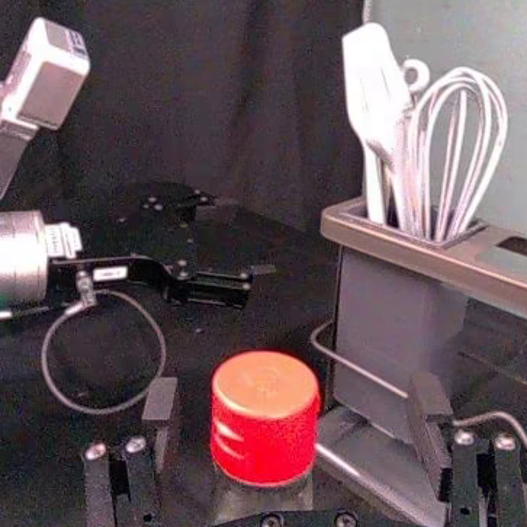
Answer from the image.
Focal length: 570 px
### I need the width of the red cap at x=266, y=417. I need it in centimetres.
2.8

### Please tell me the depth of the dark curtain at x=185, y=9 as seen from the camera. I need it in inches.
32.2

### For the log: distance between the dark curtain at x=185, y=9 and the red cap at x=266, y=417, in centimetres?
74.9

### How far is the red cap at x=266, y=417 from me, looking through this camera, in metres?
0.144

